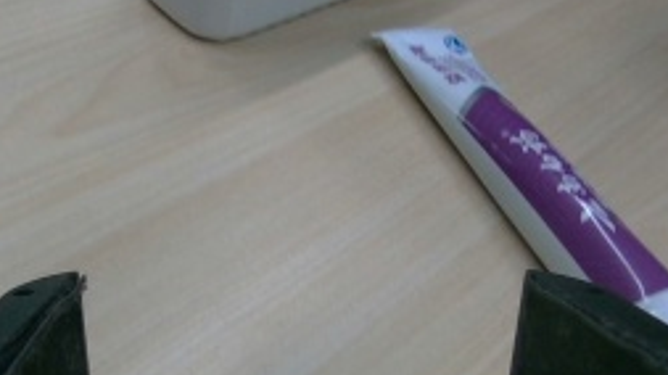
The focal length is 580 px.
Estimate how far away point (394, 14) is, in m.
0.315
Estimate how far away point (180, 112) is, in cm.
24.1
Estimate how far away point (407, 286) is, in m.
0.207
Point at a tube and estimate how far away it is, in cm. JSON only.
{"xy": [584, 244], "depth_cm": 20.1}
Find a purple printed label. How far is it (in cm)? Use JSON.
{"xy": [616, 260], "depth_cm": 19.4}
